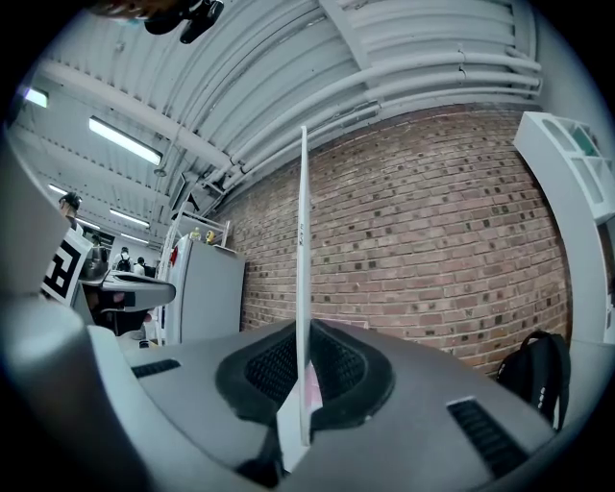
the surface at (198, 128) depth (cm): 126.4
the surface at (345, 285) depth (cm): 80.4
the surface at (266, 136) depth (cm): 117.4
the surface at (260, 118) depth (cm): 128.8
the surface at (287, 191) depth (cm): 134.3
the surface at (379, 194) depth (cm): 83.7
